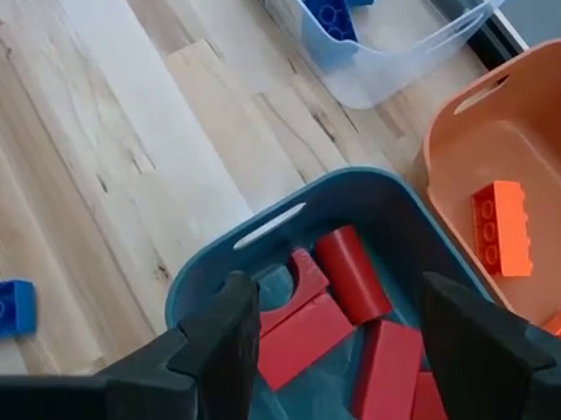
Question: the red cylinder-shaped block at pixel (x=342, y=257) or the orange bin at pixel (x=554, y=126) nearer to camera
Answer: The red cylinder-shaped block is the nearer one.

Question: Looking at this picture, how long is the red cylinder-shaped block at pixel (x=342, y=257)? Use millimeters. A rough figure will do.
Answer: Around 57 mm long.

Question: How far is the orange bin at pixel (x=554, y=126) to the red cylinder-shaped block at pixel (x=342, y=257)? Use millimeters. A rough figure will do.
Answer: It comes to 193 mm.

